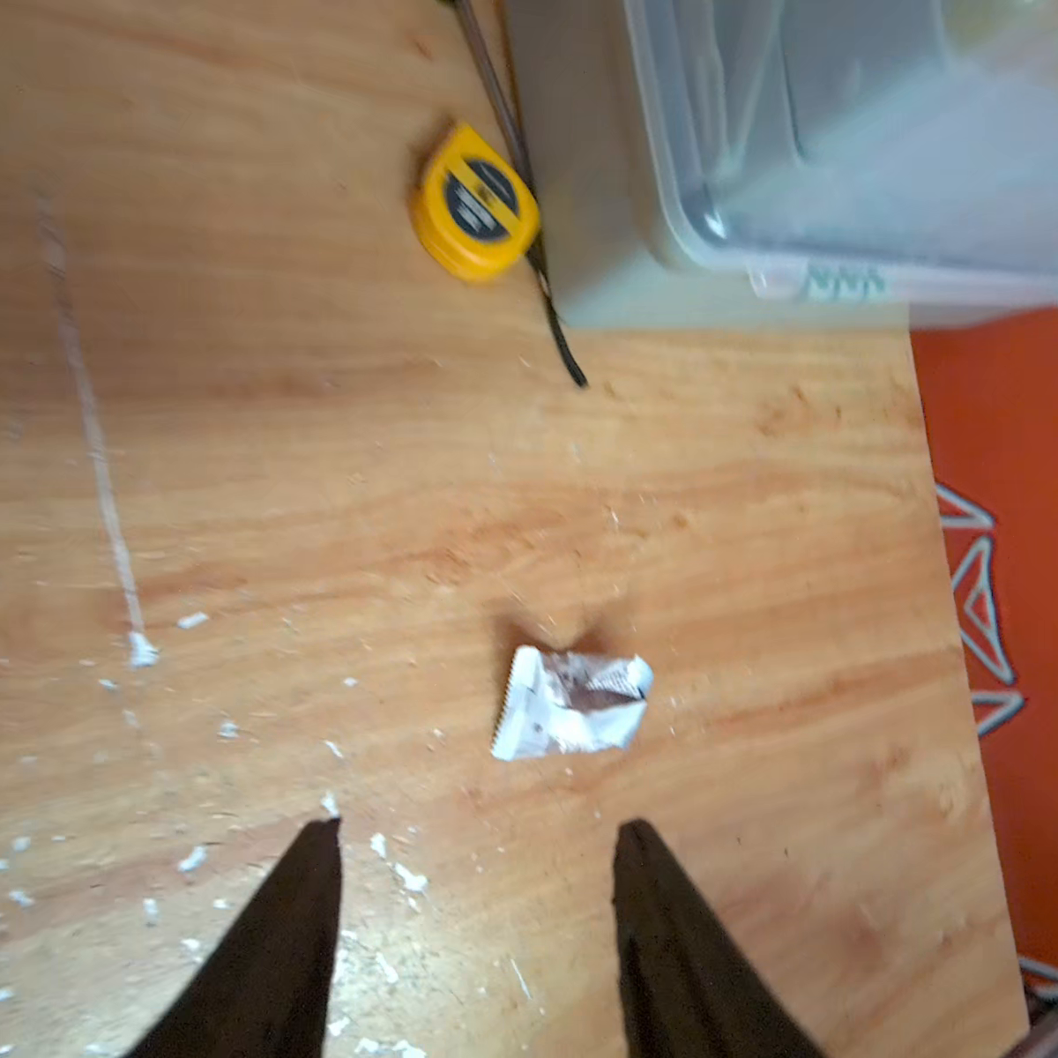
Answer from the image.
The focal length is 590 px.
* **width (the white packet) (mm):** 45
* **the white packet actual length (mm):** 68
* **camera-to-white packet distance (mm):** 269
